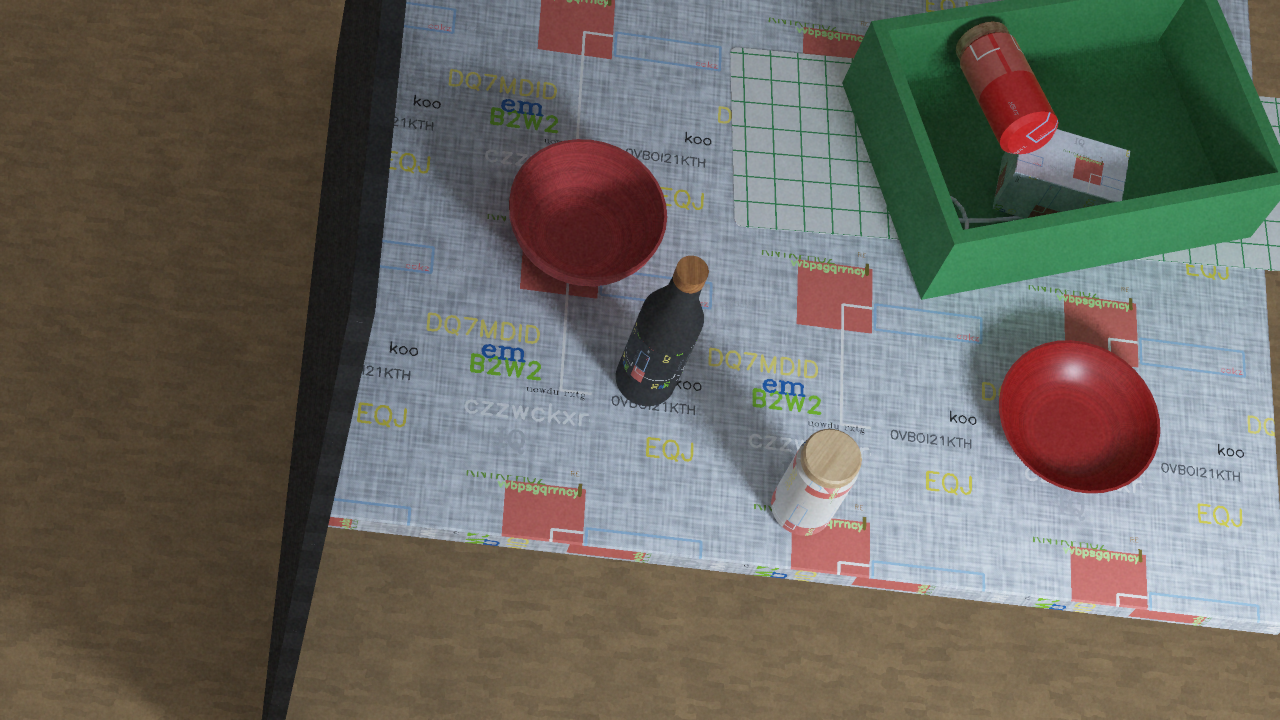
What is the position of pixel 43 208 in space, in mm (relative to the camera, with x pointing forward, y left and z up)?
(3573, 771, 196)

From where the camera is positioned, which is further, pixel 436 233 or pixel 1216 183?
pixel 1216 183

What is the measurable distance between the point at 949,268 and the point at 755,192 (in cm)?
21.9

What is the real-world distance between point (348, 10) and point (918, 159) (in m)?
0.941

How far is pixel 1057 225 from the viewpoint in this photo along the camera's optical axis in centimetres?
272.7

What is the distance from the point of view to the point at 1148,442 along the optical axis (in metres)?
2.743

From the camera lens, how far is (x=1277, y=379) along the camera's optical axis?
3.805 metres

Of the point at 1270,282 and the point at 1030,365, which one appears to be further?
the point at 1270,282

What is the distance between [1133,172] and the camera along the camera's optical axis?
291.3 centimetres

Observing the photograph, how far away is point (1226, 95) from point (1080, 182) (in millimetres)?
207

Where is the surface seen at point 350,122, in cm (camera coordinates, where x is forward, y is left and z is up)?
(276.3, 29.0, 23.8)

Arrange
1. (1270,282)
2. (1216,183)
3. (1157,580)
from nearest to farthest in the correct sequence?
(1157,580) < (1216,183) < (1270,282)

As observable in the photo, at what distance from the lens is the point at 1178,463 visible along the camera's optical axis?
9.104ft

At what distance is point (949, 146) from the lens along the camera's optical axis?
2.885m

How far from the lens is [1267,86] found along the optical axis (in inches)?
158.27

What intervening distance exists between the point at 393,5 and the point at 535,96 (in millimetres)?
524

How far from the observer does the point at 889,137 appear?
2803 mm
